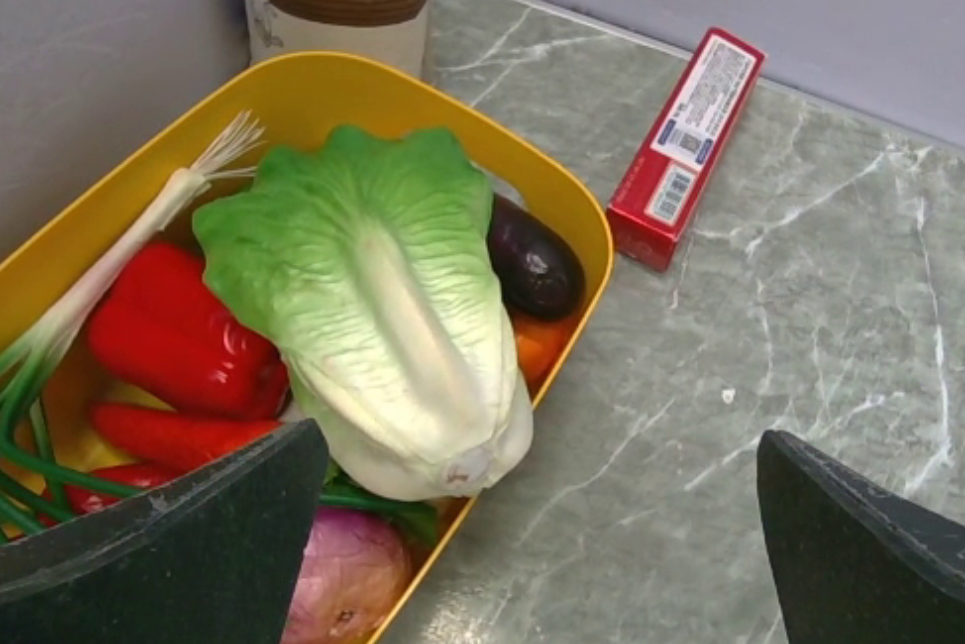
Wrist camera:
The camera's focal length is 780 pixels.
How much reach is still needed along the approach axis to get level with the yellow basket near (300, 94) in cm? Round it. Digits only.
27
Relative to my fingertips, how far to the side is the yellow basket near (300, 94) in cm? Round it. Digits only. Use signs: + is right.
-13
